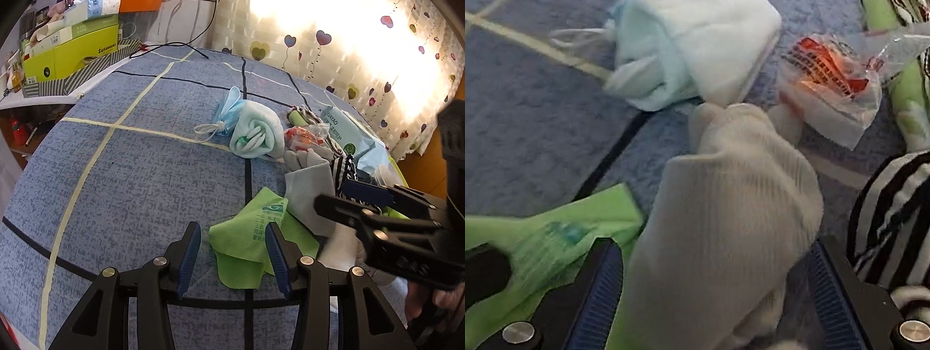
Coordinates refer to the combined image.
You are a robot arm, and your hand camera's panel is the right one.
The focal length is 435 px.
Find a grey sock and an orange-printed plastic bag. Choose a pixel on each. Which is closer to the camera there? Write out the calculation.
Grey sock: pixel (728, 206), depth ~ 12.7 cm
Orange-printed plastic bag: pixel (827, 79), depth ~ 16.1 cm
Comparison: 12.7 < 16.1
Closer: grey sock
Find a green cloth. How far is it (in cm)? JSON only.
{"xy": [545, 242], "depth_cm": 14.9}
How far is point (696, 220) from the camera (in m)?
0.128
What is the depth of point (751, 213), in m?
0.128
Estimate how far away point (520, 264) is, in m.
0.144
